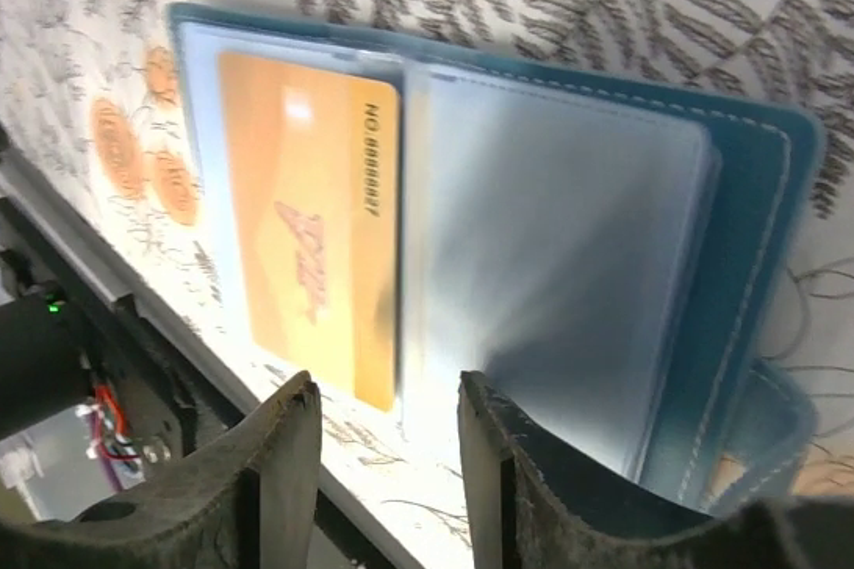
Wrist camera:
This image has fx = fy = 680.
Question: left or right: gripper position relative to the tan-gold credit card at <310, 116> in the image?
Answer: right

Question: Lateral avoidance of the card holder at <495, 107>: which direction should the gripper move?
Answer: left

